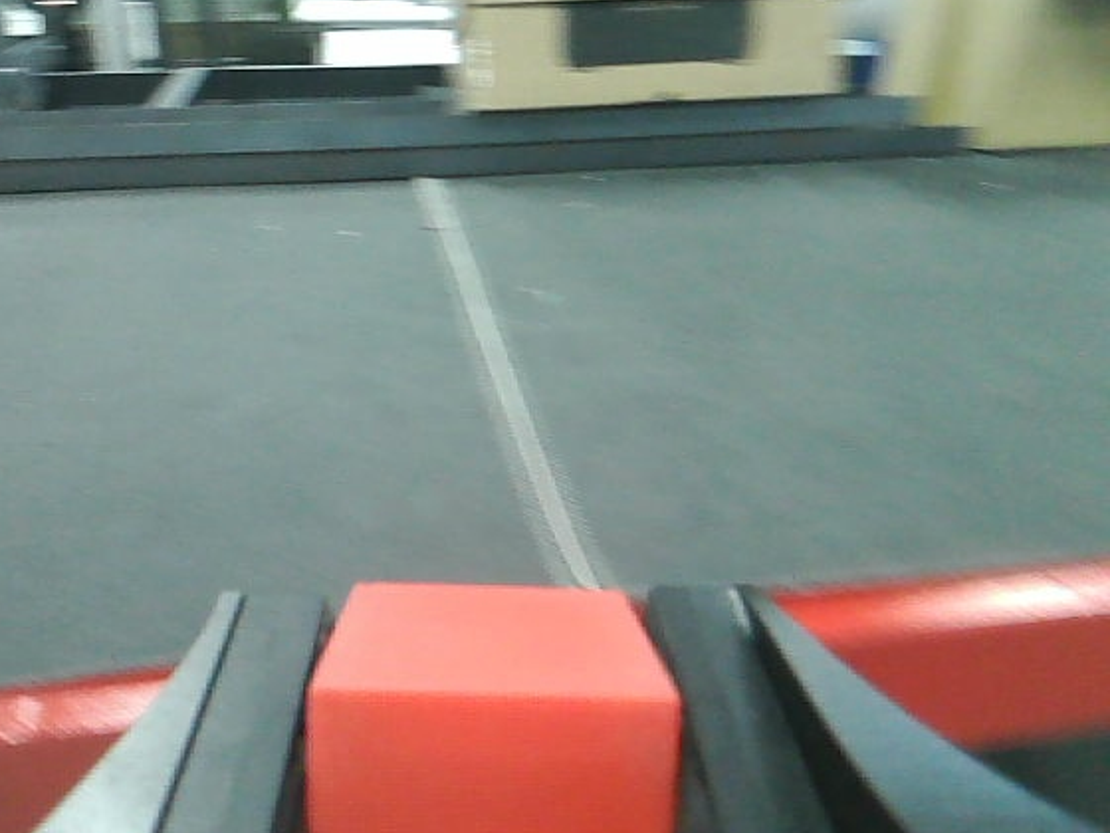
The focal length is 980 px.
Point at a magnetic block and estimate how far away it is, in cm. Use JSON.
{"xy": [494, 740], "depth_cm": 8.8}
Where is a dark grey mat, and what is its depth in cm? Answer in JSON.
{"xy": [201, 383], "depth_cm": 77.2}
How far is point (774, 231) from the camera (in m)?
1.105
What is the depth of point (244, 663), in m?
0.097
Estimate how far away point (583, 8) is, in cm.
135.4
